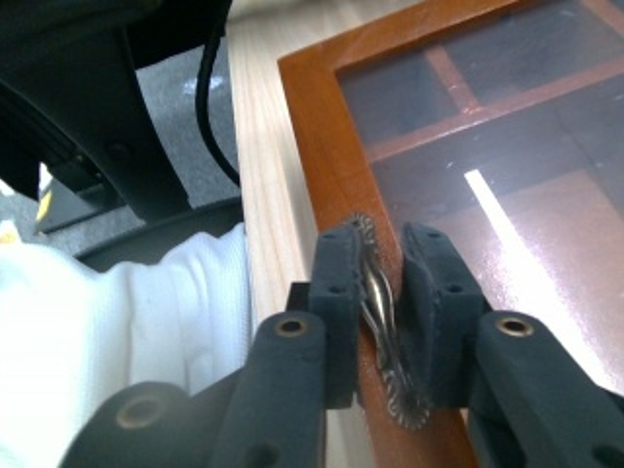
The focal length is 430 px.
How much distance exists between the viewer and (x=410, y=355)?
0.090 meters

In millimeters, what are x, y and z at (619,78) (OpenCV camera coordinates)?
(129, -65, 167)

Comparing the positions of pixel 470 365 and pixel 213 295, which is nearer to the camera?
pixel 470 365

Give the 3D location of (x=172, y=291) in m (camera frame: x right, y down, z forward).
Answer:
(-0.101, 0.042, 0.319)

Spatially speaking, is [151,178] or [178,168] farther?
[178,168]

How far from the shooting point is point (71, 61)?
32.1cm

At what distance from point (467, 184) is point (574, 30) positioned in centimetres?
9.1

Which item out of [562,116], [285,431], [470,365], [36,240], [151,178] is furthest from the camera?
[36,240]

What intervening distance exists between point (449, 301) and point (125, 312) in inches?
10.50

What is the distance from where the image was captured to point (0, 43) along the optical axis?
0.946ft

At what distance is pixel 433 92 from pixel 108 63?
0.264 m

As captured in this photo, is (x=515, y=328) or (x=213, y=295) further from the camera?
(x=213, y=295)

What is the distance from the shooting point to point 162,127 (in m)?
1.492

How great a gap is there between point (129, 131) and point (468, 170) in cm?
32.0

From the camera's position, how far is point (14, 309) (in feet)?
0.851

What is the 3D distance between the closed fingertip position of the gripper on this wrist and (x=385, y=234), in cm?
2.4

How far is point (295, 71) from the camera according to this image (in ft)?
0.671

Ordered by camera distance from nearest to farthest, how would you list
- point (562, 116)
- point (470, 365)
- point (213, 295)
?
point (470, 365), point (562, 116), point (213, 295)

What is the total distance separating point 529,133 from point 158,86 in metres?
1.697

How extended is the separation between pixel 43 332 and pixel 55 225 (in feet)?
3.742

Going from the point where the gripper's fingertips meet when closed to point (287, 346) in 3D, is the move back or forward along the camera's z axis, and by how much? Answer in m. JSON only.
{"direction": "back", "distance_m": 0.045}

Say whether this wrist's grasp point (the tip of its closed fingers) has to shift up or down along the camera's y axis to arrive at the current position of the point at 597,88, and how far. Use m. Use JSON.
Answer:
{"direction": "up", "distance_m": 0.068}

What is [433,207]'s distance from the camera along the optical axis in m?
0.171

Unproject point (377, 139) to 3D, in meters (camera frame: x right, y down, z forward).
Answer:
(0.029, -0.041, 0.184)

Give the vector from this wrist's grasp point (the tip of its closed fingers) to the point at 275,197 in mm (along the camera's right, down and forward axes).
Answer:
(-37, -26, 126)

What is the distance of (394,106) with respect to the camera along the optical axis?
0.190 m

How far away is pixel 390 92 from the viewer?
19.3 cm
